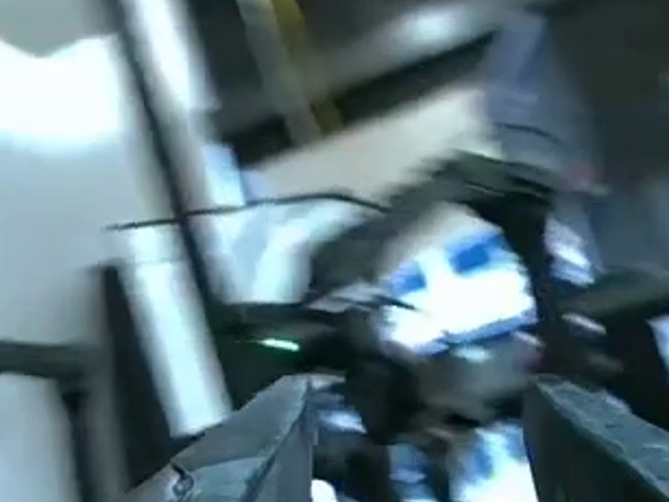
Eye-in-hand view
Give an estimate of the distance between point (347, 142) and point (587, 18). Measure in m. Number only.
0.92
What depth would a depth sensor at the camera report for point (347, 142) (m)? Number only.
2.59
Measure how much further back point (587, 18) is relative to point (369, 228). Measure in m. Number only.
1.77
